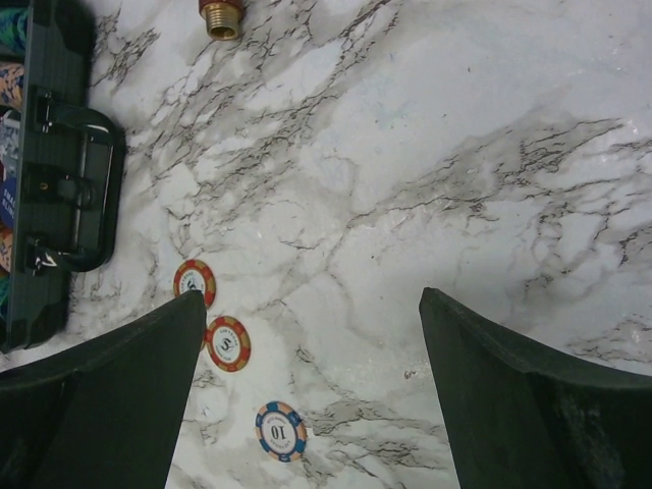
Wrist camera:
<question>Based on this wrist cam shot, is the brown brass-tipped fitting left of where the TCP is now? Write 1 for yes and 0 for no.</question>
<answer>1</answer>
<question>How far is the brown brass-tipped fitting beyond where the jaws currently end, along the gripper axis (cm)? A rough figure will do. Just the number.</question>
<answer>18</answer>
